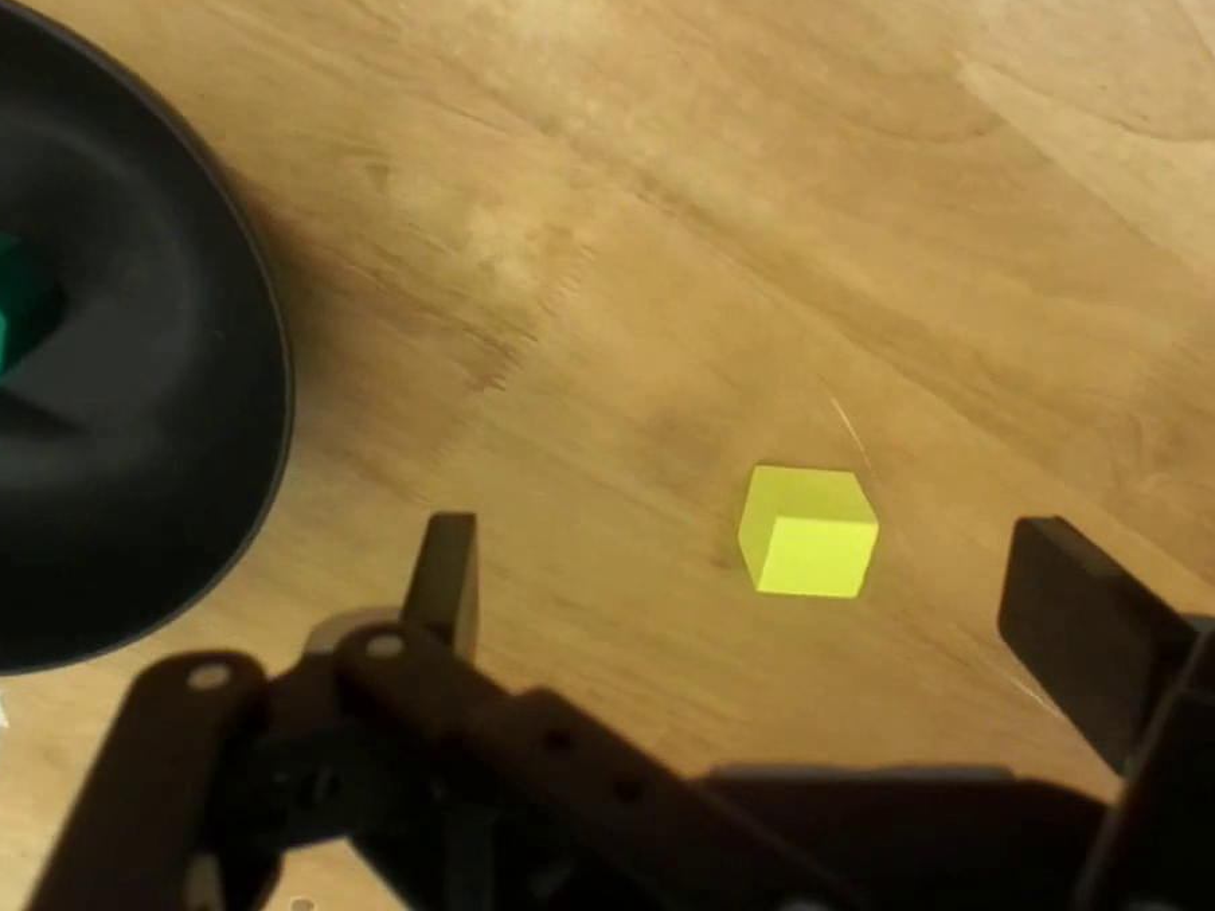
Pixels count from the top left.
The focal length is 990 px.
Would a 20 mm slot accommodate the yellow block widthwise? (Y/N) N
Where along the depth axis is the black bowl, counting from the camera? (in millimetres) 284 mm
